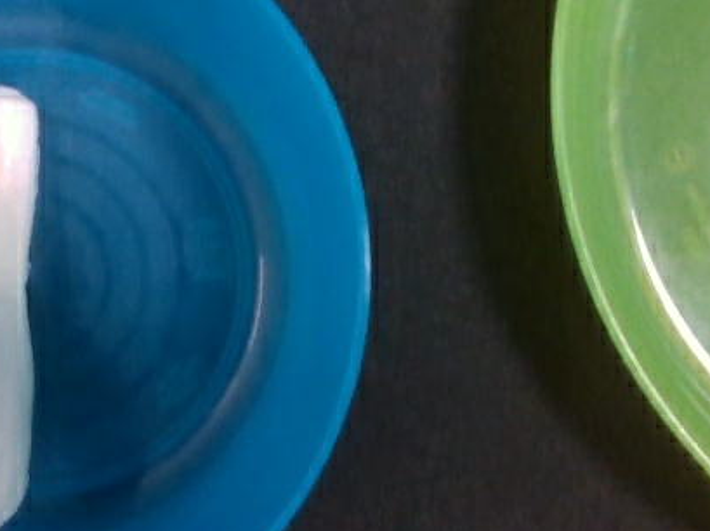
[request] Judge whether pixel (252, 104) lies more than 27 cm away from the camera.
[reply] no
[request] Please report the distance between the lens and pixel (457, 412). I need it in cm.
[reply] 19.7 cm
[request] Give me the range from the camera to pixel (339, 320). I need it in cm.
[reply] 15.7 cm
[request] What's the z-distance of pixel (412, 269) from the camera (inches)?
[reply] 7.8 in
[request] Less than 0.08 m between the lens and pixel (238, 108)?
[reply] no
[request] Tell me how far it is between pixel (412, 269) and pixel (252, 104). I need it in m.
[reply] 0.044 m
